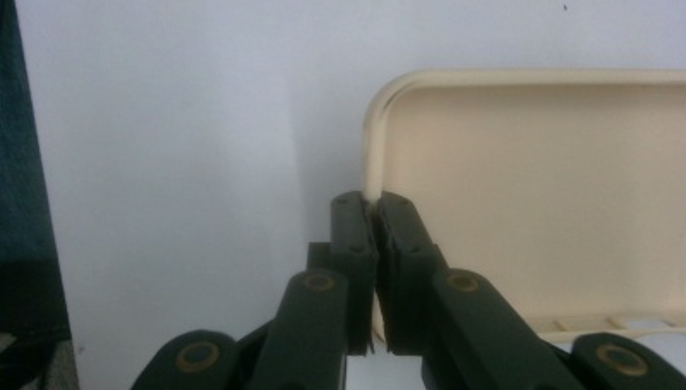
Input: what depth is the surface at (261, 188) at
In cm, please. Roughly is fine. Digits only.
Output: 14
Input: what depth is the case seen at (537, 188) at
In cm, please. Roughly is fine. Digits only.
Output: 14
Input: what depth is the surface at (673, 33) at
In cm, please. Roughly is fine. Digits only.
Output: 16
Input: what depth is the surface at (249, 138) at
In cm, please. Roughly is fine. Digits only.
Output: 14
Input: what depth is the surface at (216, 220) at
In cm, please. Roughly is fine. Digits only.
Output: 14
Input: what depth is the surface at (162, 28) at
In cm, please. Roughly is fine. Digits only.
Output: 14
